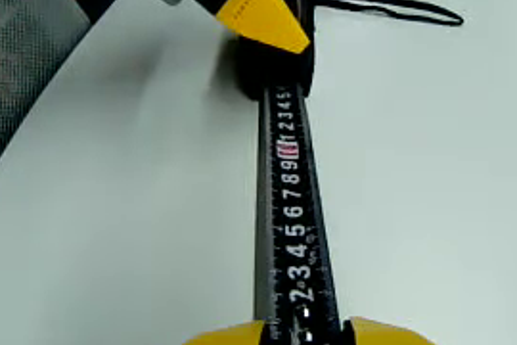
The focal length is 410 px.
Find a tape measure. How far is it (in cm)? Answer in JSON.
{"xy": [297, 299], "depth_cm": 12.4}
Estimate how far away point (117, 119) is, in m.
0.237
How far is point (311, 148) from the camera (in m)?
0.192
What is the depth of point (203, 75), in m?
0.270
